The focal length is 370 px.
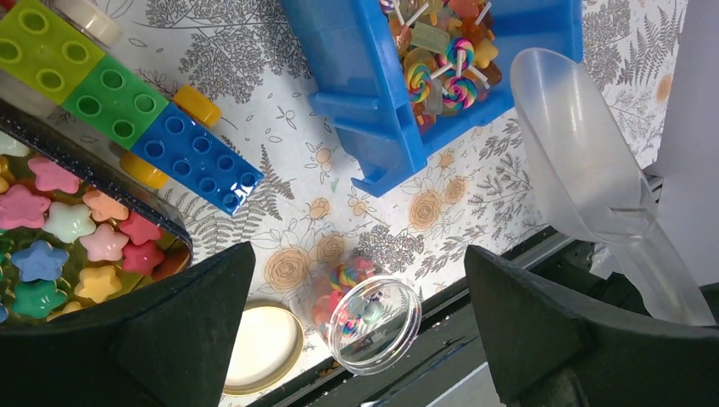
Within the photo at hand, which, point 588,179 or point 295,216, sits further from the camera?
point 295,216

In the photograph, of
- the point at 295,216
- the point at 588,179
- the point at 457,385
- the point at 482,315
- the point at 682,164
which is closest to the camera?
the point at 482,315

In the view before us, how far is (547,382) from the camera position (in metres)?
0.083

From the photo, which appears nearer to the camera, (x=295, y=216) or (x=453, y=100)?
(x=453, y=100)

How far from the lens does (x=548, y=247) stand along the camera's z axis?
519 millimetres

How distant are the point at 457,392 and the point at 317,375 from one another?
0.223m

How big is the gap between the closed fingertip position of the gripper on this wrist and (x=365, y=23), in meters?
0.100

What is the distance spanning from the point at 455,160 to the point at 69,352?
1.136 feet

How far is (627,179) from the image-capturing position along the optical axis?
0.198 m

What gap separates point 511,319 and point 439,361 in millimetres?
389

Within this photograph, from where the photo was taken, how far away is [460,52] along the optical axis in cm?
25.7

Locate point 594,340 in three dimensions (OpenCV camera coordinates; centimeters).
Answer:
(4.3, 2.4, 6.6)

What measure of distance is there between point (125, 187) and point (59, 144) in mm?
34

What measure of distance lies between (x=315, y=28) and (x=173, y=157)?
4.34 inches

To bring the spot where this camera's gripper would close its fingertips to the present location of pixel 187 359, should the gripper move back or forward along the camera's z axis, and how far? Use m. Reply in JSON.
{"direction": "back", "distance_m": 0.055}

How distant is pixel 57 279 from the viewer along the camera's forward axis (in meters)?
0.208

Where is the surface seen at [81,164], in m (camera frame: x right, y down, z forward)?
(-0.136, -0.021, 0.176)

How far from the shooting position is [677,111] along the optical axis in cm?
57.7

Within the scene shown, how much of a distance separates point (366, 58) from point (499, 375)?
0.144 m

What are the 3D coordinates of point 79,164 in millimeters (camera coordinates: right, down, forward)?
(-136, -21, 174)

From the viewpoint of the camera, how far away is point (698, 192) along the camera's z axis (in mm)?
603

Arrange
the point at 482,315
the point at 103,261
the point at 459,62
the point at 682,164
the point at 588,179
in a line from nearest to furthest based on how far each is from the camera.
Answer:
the point at 482,315 < the point at 588,179 < the point at 103,261 < the point at 459,62 < the point at 682,164

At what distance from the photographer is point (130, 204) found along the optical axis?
0.598 feet

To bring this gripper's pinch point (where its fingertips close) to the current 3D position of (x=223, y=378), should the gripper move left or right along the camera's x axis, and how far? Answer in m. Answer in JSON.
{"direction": "left", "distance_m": 0.044}

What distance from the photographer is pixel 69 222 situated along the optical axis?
0.666 feet

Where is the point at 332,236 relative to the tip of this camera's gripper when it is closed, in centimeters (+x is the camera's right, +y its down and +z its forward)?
(-2.3, 0.6, 16.8)

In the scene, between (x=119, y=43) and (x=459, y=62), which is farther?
(x=459, y=62)
